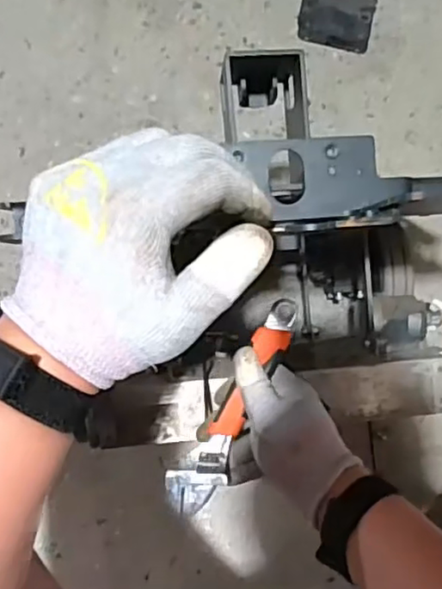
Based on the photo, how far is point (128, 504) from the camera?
2.630 ft

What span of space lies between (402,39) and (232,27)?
10.37 inches

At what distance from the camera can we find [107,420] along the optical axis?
60.9 centimetres

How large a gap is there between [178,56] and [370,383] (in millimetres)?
589

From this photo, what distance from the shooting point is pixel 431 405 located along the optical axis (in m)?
0.63

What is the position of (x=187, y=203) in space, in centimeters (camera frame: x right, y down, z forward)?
(-1.4, -3.9, 28.7)

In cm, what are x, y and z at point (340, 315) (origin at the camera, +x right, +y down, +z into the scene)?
(17.1, 3.1, 86.7)

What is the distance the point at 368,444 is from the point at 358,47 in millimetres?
594

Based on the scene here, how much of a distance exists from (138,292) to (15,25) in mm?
843

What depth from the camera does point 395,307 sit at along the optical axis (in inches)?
26.83

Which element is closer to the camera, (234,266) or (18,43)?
(234,266)

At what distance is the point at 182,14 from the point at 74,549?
77.6cm

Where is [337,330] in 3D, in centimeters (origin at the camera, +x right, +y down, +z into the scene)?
(16.7, 5.3, 86.8)

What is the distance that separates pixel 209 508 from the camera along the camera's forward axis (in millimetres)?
795

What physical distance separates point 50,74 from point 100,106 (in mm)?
86

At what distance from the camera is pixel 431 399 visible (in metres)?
0.63

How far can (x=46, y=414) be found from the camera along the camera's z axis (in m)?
0.29

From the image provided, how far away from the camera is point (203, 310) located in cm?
27.2

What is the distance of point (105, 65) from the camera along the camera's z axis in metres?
0.96

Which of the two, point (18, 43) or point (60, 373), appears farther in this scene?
point (18, 43)
